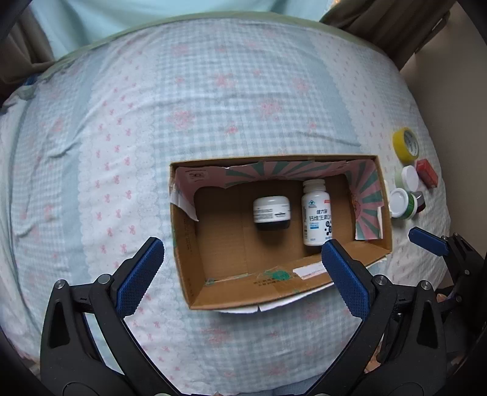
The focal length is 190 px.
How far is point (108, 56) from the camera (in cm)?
31.0
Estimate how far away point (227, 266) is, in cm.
27.5
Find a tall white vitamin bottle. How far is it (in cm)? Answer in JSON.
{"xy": [316, 217], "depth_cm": 27.0}
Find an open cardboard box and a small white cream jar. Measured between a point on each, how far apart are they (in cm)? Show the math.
Open cardboard box: pixel (243, 289), depth: about 21.4 cm
Small white cream jar: pixel (271, 212), depth: about 25.4 cm
Offset across the image: about 10.4 cm
Depth offset = 25.4 - 21.4 = 4.0 cm
Total distance = sqrt(offset across the image^2 + depth offset^2) = sqrt(10.4^2 + 4.0^2) = 11.1 cm
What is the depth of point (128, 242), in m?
0.26
